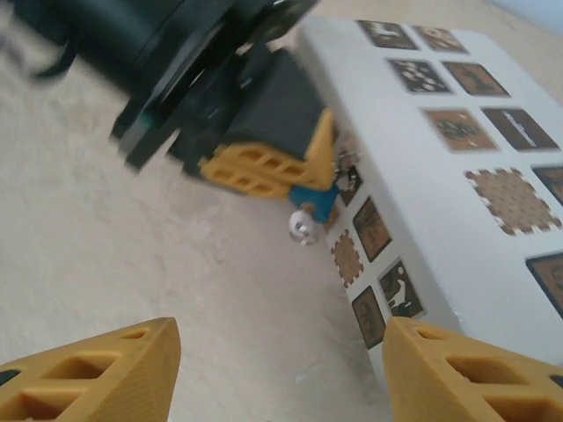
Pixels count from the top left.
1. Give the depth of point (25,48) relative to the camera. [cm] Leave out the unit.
41.0
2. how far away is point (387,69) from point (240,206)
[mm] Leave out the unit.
153
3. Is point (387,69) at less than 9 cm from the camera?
no
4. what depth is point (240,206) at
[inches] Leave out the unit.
11.6
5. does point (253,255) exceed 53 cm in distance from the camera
no
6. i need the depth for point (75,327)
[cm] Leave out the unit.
23.8
